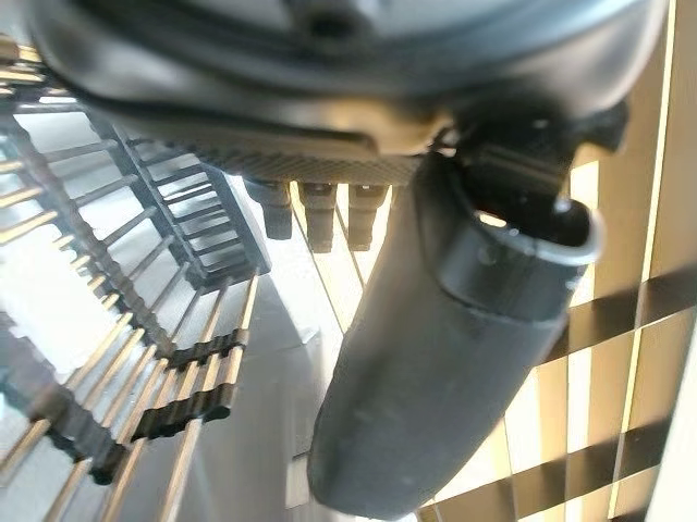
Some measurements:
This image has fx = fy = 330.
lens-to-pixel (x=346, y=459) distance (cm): 7.5
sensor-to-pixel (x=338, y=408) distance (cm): 7.3
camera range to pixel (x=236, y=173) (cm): 7.9
